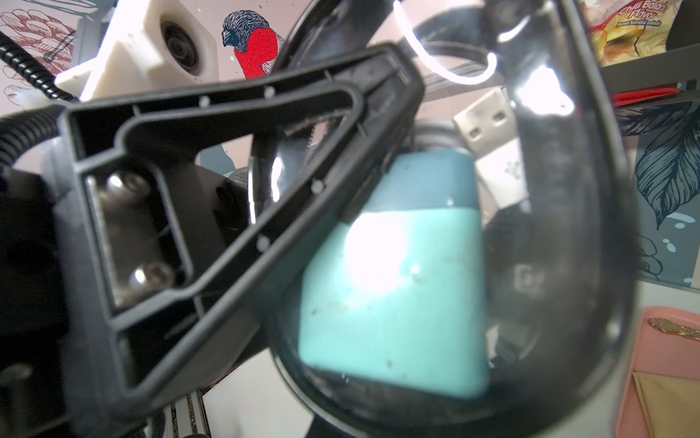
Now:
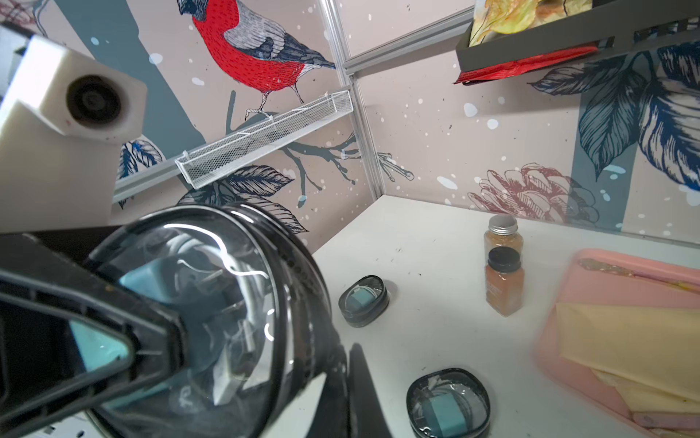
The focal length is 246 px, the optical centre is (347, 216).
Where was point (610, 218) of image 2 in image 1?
[676, 271]
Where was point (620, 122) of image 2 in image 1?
[687, 168]
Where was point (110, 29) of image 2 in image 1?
hidden
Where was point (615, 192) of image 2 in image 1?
[682, 242]
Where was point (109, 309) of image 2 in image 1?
moved
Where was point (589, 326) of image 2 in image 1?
[686, 409]
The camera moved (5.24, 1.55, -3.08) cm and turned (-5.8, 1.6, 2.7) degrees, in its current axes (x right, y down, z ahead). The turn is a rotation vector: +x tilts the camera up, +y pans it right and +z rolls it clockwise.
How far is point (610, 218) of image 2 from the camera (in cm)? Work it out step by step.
Same point in image 1: (676, 271)
Lens distortion: small
With the camera's turn undone = (676, 271) rotated by (5.8, -1.6, -2.7) degrees = (655, 229)
Shift in x = 655 - 610 = 45 px
Pixels from centre = 655 - 347 = 308 px
Depth = (focal length * move right - pixels from centre * move ahead) / shift = (246 * 5.24 - 308 * (-3.08)) / 45 = (1289.04 - (-948.64)) / 45 = 2237.68 / 45 = 49.7 cm
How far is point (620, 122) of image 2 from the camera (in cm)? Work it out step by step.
Same point in image 1: (687, 168)
Lens distortion: small
With the camera's turn undone = (687, 168) rotated by (5.8, -1.6, -2.7) degrees = (674, 128)
Shift in x = 674 - 620 = 54 px
Pixels from centre = 674 - 347 = 327 px
Depth = (focal length * move right - pixels from centre * move ahead) / shift = (246 * 5.24 - 327 * (-3.08)) / 54 = (1289.04 - (-1007.16)) / 54 = 2296.2 / 54 = 42.5 cm
